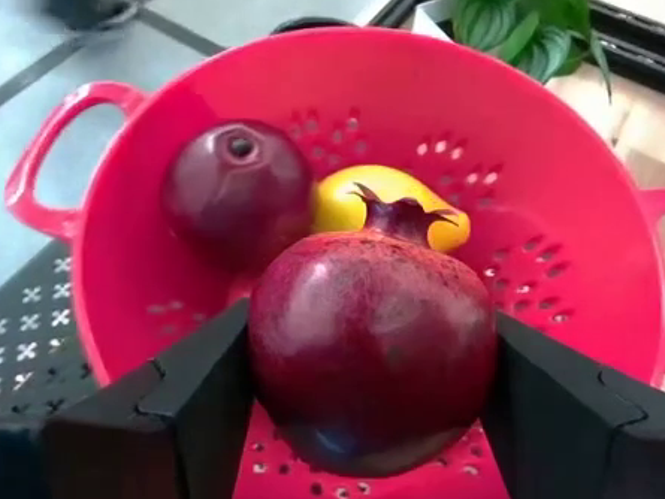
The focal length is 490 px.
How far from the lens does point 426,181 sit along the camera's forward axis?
0.601 feet

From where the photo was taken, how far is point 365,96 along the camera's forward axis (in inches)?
6.80

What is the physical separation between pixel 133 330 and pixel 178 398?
0.069 m

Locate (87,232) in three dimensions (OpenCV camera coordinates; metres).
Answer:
(-0.063, -0.004, 0.123)

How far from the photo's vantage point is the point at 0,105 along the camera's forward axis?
4.918 ft

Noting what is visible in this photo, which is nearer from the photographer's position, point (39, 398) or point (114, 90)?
point (114, 90)

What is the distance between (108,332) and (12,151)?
5.298ft

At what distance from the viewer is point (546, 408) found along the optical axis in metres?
0.073

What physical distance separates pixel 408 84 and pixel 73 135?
5.119ft

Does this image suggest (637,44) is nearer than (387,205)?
No

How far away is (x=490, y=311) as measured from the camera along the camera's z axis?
0.090 metres

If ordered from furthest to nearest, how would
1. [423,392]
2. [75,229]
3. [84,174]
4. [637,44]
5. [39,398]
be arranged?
1. [84,174]
2. [637,44]
3. [39,398]
4. [75,229]
5. [423,392]

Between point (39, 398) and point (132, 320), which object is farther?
point (39, 398)

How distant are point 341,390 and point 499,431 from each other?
0.106 ft

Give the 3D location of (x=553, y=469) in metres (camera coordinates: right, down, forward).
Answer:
(0.033, 0.033, 0.072)

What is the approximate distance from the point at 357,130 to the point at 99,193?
0.302ft

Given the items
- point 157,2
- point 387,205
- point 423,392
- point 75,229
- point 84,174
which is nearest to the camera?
point 423,392

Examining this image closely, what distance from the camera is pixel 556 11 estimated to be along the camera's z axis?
1.197 ft

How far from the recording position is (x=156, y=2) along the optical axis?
71.07 inches

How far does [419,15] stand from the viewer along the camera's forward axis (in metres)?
0.413

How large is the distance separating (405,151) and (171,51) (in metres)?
1.742

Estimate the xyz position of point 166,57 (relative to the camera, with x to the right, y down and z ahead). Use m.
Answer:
(-0.580, -0.670, 1.664)

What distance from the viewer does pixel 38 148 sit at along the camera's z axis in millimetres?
133
